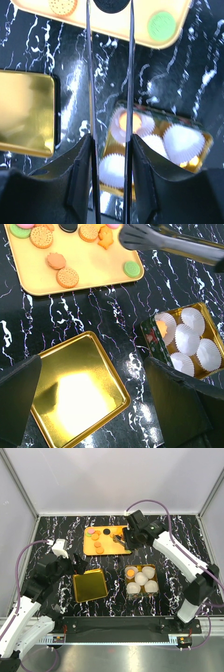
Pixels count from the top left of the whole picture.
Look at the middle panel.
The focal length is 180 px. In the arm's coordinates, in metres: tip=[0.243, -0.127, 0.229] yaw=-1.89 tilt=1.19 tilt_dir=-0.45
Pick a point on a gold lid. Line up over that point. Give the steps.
Gold lid: pixel (81, 392)
Spot straight below the gripper: (59, 380)
Error right in the image ≈ 0.044 m
Error up in the image ≈ -0.022 m
Image right, in the arm's axes = (cos(yaw), sin(yaw)) = (cos(-1.89), sin(-1.89)) = (-0.314, -0.949)
Image up, in the arm's axes = (-sin(yaw), cos(yaw)) = (0.949, -0.314)
Move = error right × image right + error up × image up = 0.044 × (-0.314, -0.949) + (-0.022) × (0.949, -0.314) = (-0.035, -0.035) m
Target = tip + move = (0.243, -0.127) + (-0.035, -0.035) = (0.208, -0.162) m
Length of the move = √((-0.035)² + (-0.035)²) = 0.049 m
Lined up already (within 0.02 m)? 0.049 ≥ 0.02, so no
